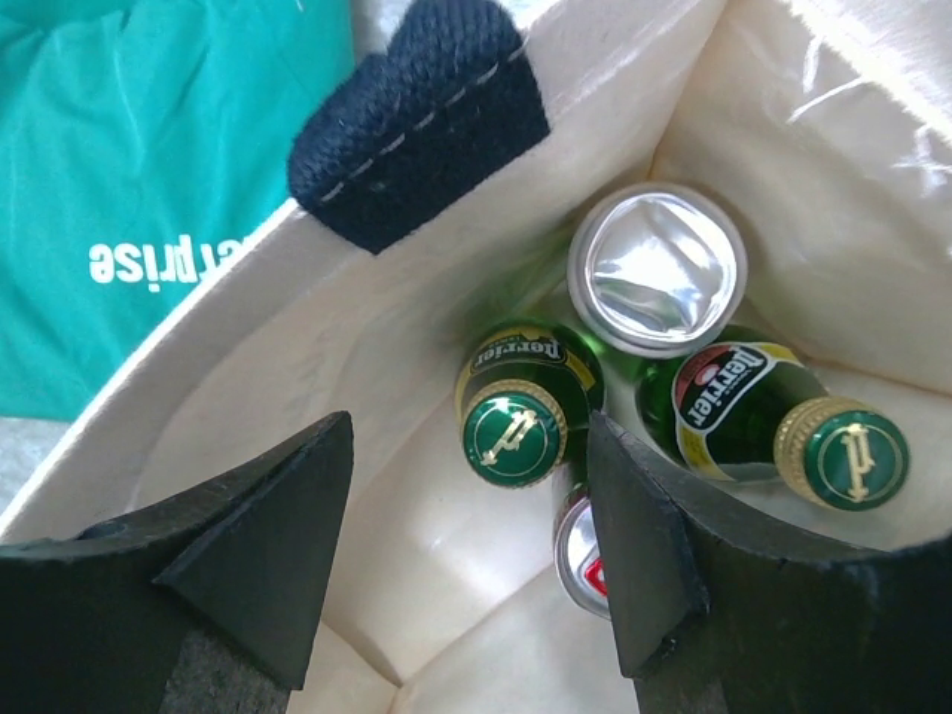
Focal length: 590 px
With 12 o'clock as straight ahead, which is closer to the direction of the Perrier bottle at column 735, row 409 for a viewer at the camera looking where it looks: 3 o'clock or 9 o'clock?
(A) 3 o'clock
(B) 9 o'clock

(A)

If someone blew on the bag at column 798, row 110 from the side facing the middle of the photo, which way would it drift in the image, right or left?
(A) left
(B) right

(B)

